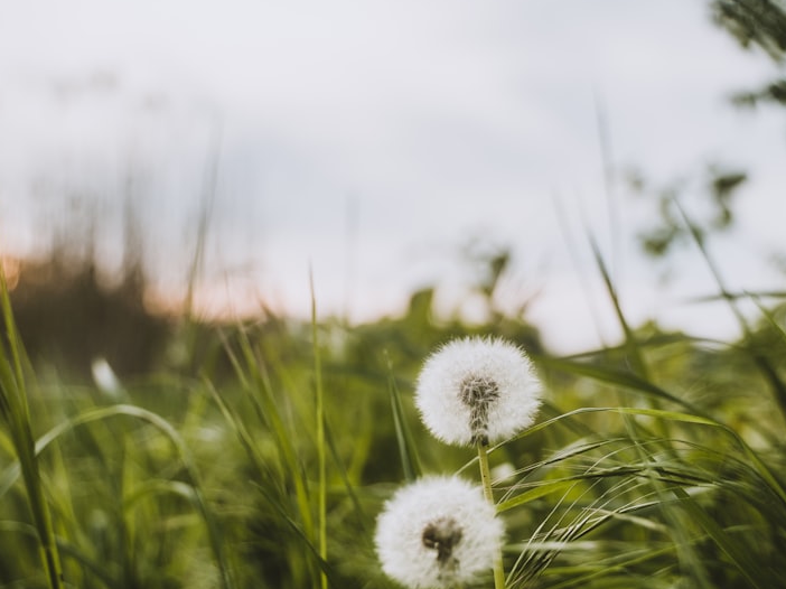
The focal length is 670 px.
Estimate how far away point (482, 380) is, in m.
0.26
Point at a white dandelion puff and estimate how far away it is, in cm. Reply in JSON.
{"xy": [438, 534], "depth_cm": 21.7}
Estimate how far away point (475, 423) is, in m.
0.25
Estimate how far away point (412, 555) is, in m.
0.23
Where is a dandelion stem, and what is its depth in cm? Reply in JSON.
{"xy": [498, 580], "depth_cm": 22.3}
